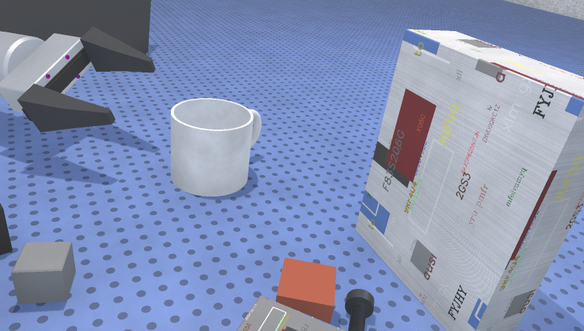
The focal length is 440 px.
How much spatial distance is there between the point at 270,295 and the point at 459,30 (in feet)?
5.113

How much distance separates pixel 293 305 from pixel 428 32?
24.0 centimetres

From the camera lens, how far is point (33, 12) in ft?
2.234

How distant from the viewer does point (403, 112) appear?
1.234 ft

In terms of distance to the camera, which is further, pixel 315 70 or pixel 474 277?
pixel 315 70

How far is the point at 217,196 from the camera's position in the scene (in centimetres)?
48.3

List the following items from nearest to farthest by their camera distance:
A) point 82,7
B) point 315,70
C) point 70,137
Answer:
point 70,137 < point 82,7 < point 315,70

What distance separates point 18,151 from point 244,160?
0.265 m

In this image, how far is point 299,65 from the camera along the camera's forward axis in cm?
96.5

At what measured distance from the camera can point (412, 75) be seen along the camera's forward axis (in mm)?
361

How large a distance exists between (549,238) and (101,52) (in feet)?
1.566

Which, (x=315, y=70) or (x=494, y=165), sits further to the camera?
(x=315, y=70)

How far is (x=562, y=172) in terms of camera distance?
27.0cm

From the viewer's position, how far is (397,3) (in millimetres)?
2087

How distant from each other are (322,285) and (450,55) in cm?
19.3

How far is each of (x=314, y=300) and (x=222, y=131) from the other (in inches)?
8.07

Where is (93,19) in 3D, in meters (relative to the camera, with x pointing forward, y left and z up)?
(0.758, 0.341, 0.250)

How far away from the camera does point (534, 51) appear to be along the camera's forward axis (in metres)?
1.485

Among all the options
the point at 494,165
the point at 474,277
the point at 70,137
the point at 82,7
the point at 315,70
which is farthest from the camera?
the point at 315,70

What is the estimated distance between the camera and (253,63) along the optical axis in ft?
3.074

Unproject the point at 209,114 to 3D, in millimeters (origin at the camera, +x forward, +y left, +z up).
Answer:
(524, 98, 61)

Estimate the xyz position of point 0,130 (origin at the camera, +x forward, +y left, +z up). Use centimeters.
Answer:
(54.5, 36.0, 4.3)

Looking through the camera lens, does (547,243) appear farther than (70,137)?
No
